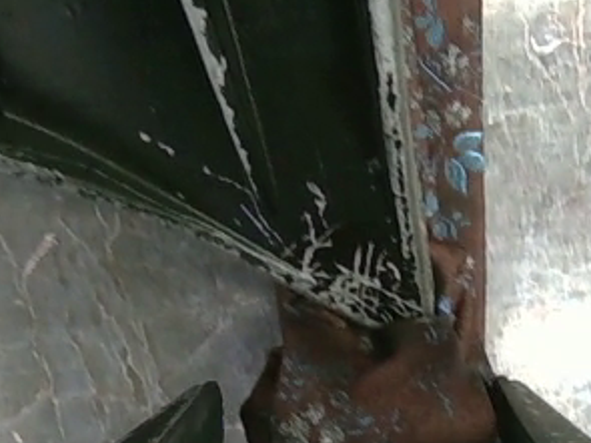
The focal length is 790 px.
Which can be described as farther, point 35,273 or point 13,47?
point 35,273

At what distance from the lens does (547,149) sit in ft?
0.51

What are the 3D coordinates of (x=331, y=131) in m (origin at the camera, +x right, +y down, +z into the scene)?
(0.006, -0.013, 0.119)

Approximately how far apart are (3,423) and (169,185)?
79mm

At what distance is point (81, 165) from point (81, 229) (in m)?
0.05

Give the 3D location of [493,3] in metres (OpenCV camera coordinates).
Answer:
(0.038, -0.041, 0.152)

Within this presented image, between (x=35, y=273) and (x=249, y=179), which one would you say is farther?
(x=35, y=273)

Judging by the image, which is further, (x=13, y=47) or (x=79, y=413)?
(x=79, y=413)

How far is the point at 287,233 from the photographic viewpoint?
5.13 inches

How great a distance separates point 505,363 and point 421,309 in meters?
0.03

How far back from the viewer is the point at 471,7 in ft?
0.50

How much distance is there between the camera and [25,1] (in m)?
0.11

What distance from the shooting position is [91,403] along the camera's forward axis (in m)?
0.17

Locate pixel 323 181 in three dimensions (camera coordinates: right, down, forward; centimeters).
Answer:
(0.5, -0.6, 12.4)

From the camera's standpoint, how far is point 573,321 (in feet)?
0.52

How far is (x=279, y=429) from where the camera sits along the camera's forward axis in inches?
5.24

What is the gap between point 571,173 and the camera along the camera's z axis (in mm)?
155

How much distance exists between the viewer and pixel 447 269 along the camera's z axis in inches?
5.94

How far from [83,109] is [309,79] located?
0.03 metres

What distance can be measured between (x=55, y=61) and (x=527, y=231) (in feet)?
0.31

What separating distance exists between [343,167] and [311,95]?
0.01 m
